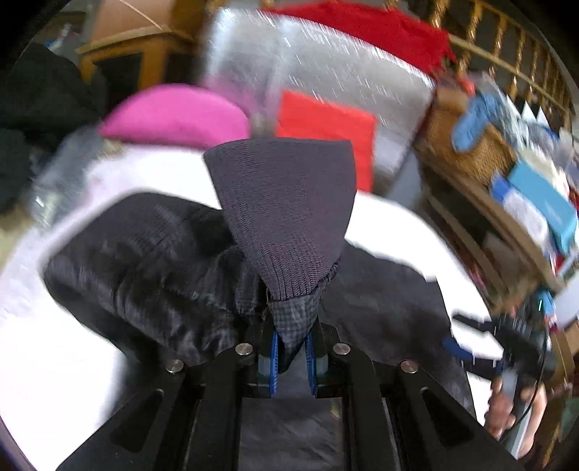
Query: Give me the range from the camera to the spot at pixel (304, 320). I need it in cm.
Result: 8cm
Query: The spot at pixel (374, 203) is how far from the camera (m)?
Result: 0.70m
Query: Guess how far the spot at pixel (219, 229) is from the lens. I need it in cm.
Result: 21cm
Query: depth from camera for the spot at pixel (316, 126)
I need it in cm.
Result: 72cm
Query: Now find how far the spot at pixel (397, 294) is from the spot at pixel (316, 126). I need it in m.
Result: 0.64m
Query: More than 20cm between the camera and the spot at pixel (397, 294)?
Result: Yes
